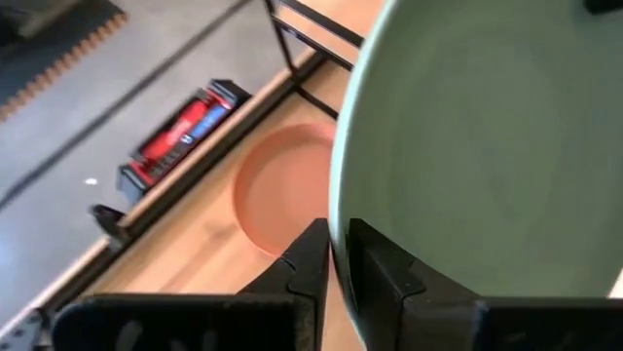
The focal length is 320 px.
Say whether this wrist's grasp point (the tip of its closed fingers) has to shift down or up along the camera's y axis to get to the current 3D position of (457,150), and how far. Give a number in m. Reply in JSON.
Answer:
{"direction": "up", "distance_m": 0.030}

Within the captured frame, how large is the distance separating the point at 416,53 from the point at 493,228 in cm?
8.5

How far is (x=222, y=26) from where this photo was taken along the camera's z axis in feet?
6.012

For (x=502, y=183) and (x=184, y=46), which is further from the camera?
(x=184, y=46)

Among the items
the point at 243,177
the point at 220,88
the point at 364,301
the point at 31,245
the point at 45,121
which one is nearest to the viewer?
the point at 364,301

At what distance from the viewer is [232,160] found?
0.452m

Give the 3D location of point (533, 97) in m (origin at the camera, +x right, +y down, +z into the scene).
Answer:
(0.099, -0.036, 0.140)

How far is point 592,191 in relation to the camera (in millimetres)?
151

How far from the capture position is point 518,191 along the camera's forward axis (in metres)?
0.144

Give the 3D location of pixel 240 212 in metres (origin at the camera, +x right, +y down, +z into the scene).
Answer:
(-0.094, 0.044, 0.409)

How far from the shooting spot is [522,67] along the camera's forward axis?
0.441 ft

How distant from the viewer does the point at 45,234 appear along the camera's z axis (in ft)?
4.809

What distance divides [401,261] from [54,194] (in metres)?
1.968

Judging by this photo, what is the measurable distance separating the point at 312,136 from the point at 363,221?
1.141ft

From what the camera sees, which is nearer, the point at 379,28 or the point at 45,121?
the point at 379,28

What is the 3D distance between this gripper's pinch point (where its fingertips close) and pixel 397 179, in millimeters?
29

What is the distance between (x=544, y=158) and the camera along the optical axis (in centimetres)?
14.7

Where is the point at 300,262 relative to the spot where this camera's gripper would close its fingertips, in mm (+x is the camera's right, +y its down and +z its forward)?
(-13, 0, -38)

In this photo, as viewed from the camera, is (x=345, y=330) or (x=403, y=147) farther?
(x=345, y=330)

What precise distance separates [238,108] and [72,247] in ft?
3.473

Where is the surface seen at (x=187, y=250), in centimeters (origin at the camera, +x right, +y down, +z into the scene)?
(-16.5, 9.4, 41.0)

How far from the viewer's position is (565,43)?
0.137 metres

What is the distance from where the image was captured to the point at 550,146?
14.7cm

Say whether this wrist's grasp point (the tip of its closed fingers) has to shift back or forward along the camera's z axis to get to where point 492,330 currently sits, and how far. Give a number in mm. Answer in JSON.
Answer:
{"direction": "back", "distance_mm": 73}

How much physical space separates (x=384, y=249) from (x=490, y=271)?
86mm

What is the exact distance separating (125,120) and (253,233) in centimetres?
161.1

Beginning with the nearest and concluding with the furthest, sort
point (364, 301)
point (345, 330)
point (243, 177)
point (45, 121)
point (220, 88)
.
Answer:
point (364, 301), point (345, 330), point (243, 177), point (220, 88), point (45, 121)
